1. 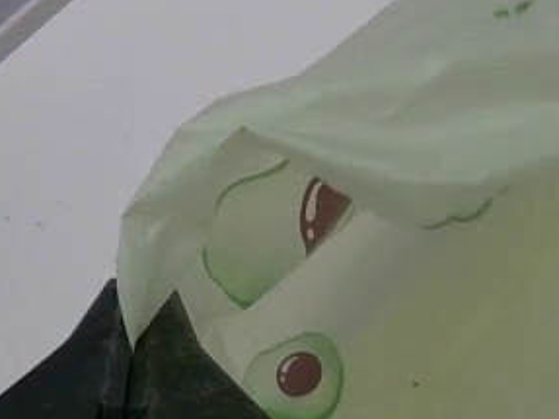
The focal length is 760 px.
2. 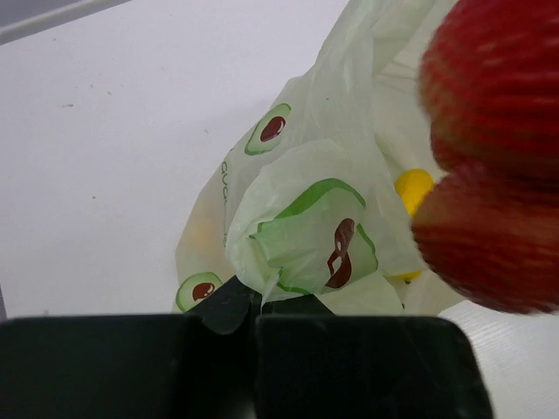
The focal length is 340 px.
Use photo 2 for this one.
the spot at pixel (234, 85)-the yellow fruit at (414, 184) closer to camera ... The yellow fruit at (414, 184)
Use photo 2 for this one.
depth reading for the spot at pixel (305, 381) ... 3.0 cm
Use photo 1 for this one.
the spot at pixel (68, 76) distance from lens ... 49.8 cm
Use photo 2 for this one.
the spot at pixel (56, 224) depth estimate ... 39.7 cm
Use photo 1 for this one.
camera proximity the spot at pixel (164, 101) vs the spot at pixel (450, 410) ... The spot at pixel (450, 410)
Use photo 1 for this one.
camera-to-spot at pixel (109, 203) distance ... 44.9 cm
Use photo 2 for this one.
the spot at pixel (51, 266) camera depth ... 38.4 cm
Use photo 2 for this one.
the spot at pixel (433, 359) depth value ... 3.1 cm
